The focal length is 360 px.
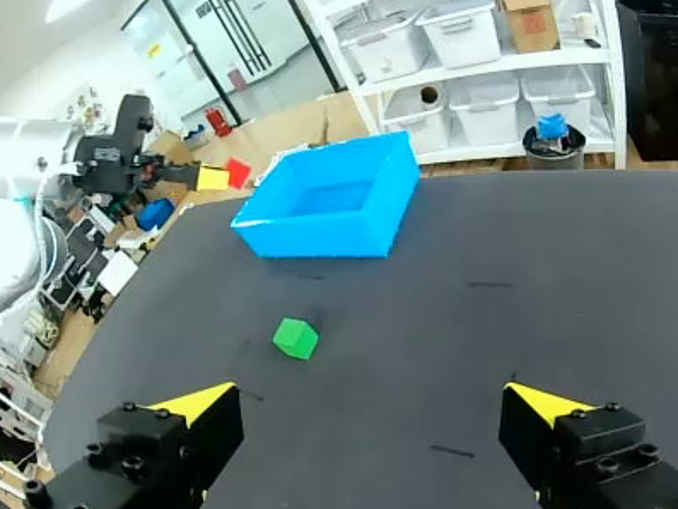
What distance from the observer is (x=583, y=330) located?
24.3 centimetres

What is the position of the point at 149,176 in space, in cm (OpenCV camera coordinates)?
(-20.8, -8.4, 34.9)

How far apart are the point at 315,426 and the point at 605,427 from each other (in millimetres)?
283

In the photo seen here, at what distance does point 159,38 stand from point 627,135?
4.971 metres

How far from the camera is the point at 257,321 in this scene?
443 mm

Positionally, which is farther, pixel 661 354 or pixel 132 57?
pixel 132 57

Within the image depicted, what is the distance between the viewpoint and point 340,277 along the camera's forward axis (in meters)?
0.428

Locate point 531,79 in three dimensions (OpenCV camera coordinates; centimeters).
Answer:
(83.0, -79.6, 130.5)

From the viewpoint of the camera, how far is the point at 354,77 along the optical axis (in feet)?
4.877

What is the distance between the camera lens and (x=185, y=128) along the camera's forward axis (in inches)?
182.36

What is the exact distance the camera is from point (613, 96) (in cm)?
99.7

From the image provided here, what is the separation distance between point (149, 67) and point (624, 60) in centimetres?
524.9

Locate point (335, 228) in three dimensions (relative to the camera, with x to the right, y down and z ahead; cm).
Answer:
(-0.4, -3.0, 40.6)

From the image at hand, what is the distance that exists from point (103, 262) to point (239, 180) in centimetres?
279.9

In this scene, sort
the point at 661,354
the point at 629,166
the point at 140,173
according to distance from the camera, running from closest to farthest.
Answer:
1. the point at 661,354
2. the point at 140,173
3. the point at 629,166

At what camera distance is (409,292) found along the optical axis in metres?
0.364

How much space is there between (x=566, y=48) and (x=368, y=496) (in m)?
1.435

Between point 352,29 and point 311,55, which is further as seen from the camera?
point 311,55

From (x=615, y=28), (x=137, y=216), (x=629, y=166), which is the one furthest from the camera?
(x=137, y=216)

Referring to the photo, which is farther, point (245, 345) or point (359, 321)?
point (245, 345)

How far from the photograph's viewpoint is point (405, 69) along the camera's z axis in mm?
1322

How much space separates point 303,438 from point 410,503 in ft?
0.392

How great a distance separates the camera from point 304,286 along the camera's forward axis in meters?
0.447
